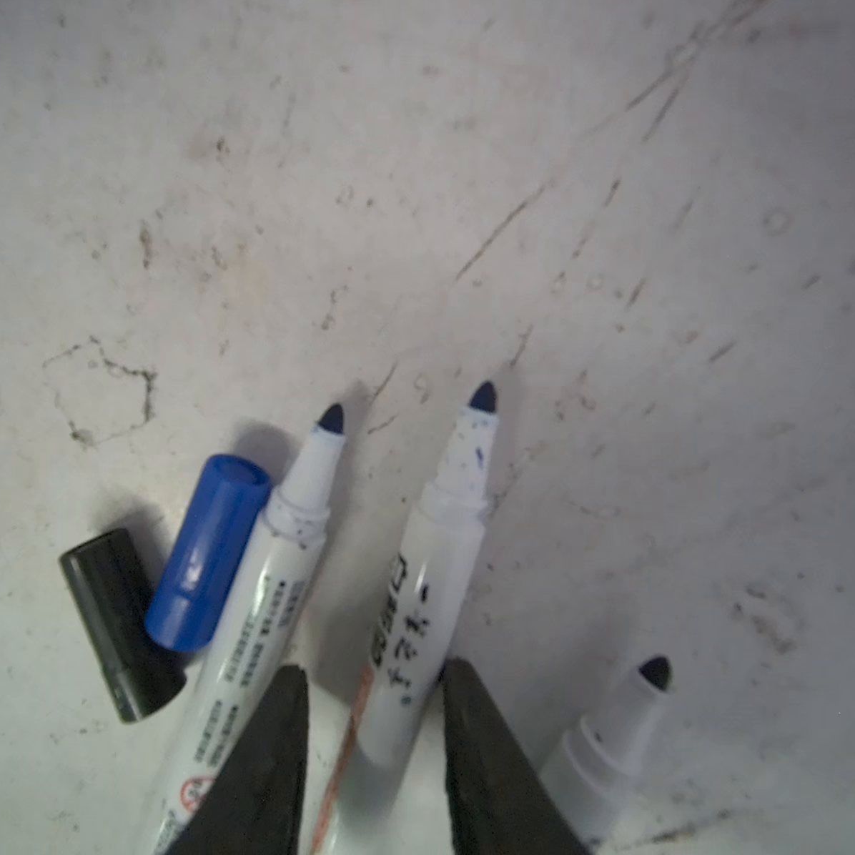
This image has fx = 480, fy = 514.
required jaw opening for the blue pen cap located at 231,487 = 1.2 centimetres
the black pen cap located at 108,582 depth value = 9.6 centimetres
viewer distance to the blue pen cap located at 231,487 = 8.9 centimetres
